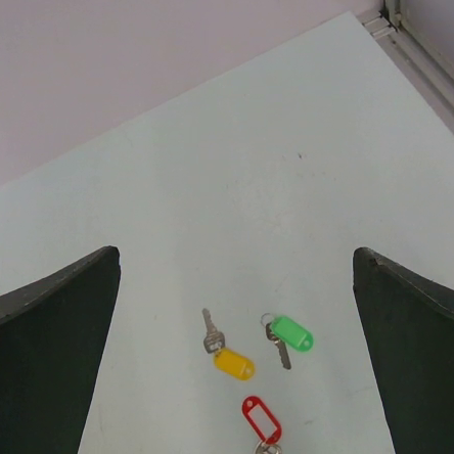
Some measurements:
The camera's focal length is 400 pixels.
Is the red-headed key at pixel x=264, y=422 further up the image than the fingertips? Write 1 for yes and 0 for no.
0
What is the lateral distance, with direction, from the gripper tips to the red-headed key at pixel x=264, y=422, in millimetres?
right: 27
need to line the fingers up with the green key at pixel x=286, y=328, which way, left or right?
right
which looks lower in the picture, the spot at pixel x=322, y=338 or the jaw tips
the spot at pixel x=322, y=338
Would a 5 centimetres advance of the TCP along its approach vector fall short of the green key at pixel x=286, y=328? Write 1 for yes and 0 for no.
1
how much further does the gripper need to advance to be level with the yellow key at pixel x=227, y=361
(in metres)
0.063
